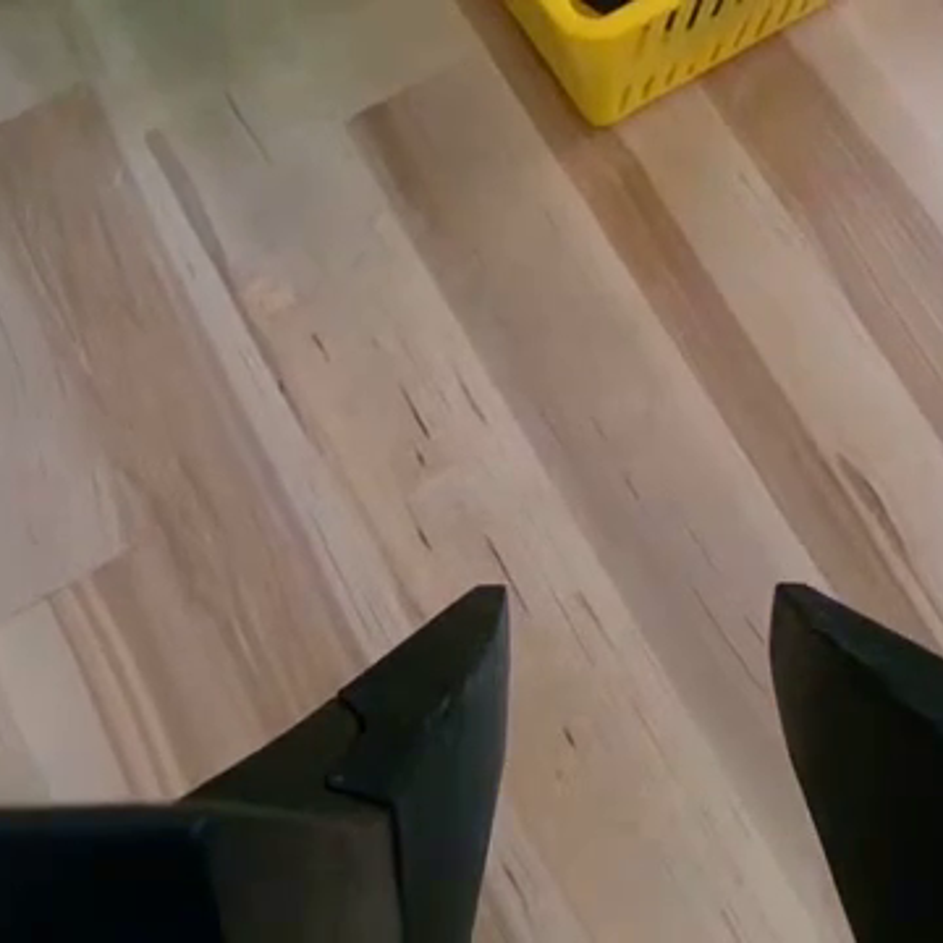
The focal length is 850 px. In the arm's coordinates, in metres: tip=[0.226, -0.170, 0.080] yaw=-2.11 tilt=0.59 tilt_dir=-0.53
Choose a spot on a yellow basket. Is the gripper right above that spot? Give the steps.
Yellow basket: pixel (622, 56)
Spot straight below the gripper: (621, 644)
Gap right in the image ~ -0.001 m
Gap up in the image ~ 0.123 m
Image right, in the arm's axes = (cos(yaw), sin(yaw)) = (cos(-2.11), sin(-2.11)) = (-0.513, -0.858)
Image up, in the arm's axes = (-sin(yaw), cos(yaw)) = (0.858, -0.513)
Move = gap right * image right + gap up * image up = -0.001 * (-0.513, -0.858) + 0.123 * (0.858, -0.513) = (0.106, -0.062) m
New position = tip + move = (0.226, -0.170) + (0.106, -0.062) = (0.332, -0.232) m
Length of the move = sqrt(0.106**2 + (-0.062)**2) = 0.123 m
Lined up (within 0.02 m)? 0.123 >= 0.02, so no
